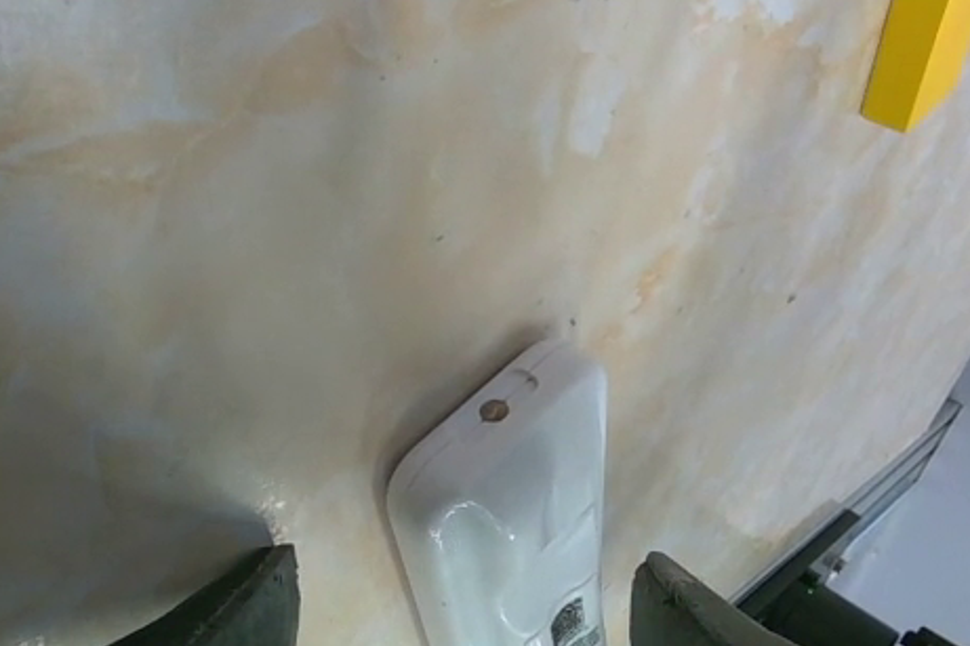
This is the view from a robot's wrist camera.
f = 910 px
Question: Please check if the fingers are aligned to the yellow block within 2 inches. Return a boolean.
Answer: false

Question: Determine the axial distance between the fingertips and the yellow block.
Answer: 5 inches

